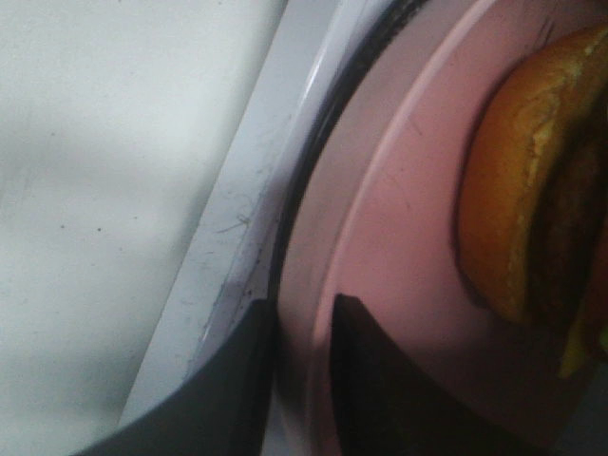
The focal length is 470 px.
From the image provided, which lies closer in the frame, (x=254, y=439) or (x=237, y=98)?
(x=254, y=439)

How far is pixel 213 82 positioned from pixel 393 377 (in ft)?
0.412

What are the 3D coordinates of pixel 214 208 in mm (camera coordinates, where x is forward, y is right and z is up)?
(153, -29, 0)

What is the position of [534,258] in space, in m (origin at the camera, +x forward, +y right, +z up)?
(0.149, 0.072, -0.015)

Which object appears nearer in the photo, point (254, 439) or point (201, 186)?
point (254, 439)

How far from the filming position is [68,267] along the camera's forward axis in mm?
162

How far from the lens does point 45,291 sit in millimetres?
160

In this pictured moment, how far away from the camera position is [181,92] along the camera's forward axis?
6.50 inches

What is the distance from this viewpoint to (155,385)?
15.3 centimetres

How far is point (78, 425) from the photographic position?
182mm

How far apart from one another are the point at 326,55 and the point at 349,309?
7.1 centimetres

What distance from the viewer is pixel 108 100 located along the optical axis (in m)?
0.153

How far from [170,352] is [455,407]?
10.4 cm

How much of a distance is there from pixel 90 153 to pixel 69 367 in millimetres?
79

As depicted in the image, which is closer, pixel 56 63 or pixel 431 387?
pixel 431 387

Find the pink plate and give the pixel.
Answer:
(399, 218)

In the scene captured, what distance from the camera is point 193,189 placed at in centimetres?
17.9

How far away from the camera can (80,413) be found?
18.1 cm
